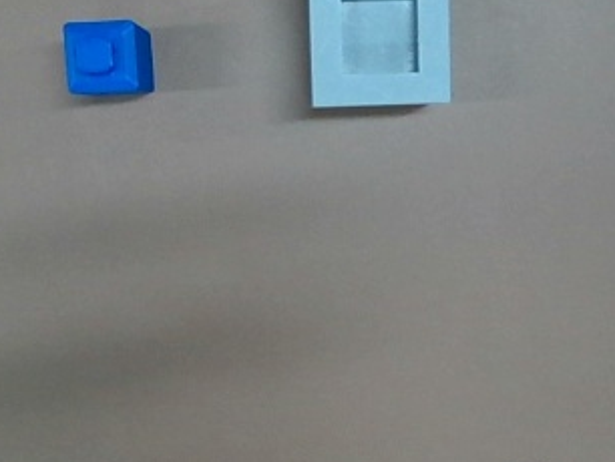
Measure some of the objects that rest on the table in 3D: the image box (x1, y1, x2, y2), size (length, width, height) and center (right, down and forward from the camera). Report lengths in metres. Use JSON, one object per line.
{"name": "blue cube", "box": [64, 20, 155, 96], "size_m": [0.047, 0.046, 0.078], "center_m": [-0.133, -0.117, 0.532]}

